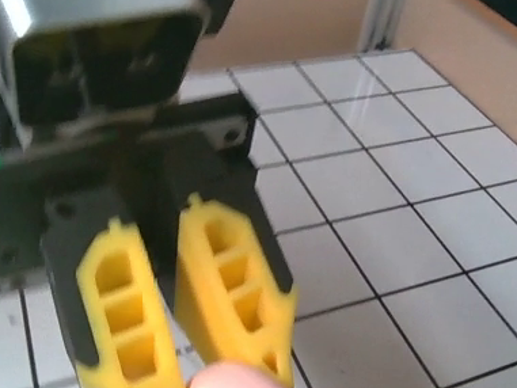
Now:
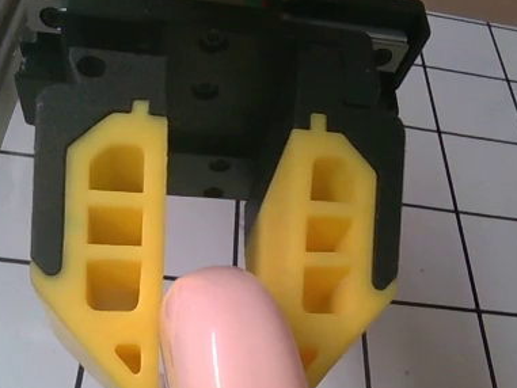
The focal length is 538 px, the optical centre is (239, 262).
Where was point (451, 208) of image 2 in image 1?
[323, 221]
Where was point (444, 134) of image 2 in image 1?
[294, 163]
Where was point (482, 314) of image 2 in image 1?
[381, 298]
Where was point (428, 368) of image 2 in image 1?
[356, 360]
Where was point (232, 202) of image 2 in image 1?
hidden
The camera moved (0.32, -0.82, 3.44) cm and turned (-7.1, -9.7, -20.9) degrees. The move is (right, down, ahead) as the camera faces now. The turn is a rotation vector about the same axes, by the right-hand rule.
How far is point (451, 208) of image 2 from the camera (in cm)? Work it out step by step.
Match in image 1: (323, 221)
Lens distortion: small
Without the rotation = (323, 221) rotated by (7.1, 9.7, 20.9) degrees = (442, 203)
Parallax in x = 442 - 451 = -9 px, too small to triangulate
Estimated depth ~ 48.5 cm
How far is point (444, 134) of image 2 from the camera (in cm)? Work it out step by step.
Match in image 1: (294, 163)
Lens distortion: small
Without the rotation = (294, 163) rotated by (7.1, 9.7, 20.9) degrees = (437, 134)
Parallax in x = 437 - 444 = -7 px, too small to triangulate
Estimated depth ~ 53.5 cm
